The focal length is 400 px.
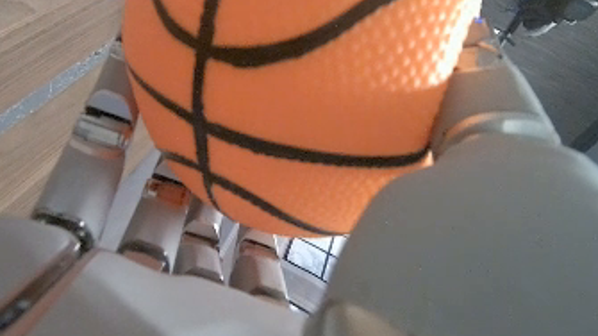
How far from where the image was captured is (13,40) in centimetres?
29.7

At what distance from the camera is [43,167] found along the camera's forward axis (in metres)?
0.403

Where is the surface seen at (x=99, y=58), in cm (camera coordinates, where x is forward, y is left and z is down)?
(43.0, 23.0, -11.6)

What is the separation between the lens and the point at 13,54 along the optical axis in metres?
0.303

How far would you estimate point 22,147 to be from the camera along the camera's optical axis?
356 mm

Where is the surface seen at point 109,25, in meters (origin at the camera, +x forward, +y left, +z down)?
(0.425, 0.214, -0.148)

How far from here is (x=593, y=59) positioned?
2258mm

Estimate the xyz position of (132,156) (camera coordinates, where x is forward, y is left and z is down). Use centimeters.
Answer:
(63.7, 28.2, -1.8)

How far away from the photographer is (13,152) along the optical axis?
0.347 metres

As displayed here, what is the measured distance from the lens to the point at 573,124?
2.456 meters

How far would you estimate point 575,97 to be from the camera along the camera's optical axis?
2370mm

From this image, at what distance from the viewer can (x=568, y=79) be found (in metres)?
2.334
